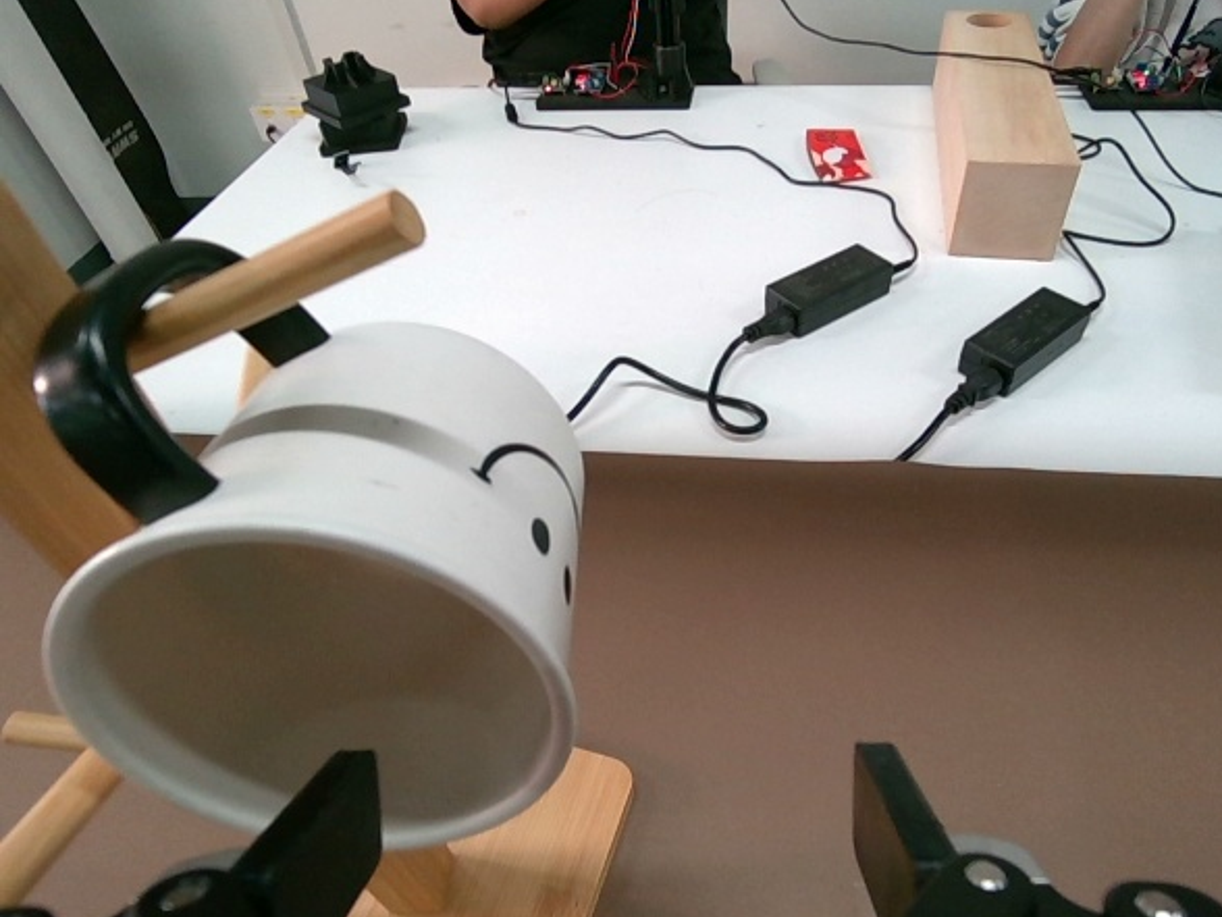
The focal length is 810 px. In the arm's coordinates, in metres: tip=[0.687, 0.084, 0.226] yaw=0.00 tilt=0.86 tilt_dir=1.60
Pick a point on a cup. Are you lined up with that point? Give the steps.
Cup: at (335, 577)
Going straight down, the gripper lands: below the image
Offset right in the image: about -0.068 m
Offset up in the image: about 0.043 m
Image right, in the arm's axes = (cos(yaw), sin(yaw)) = (cos(0.00), sin(0.00)) = (1.000, 0.000)
Image up, in the arm's axes = (-sin(yaw), cos(yaw)) = (0.000, 1.000)
Move = offset right * image right + offset up * image up = -0.068 * (1.000, 0.000) + 0.043 * (0.000, 1.000) = (-0.068, 0.043) m
Goal = tip + move = (0.687, 0.084) + (-0.068, 0.043) = (0.619, 0.127) m
Distance to move = sqrt((-0.068)^2 + 0.043^2) = 0.080 m
Lined up (within 0.02 m)? 0.080 >= 0.02, so no
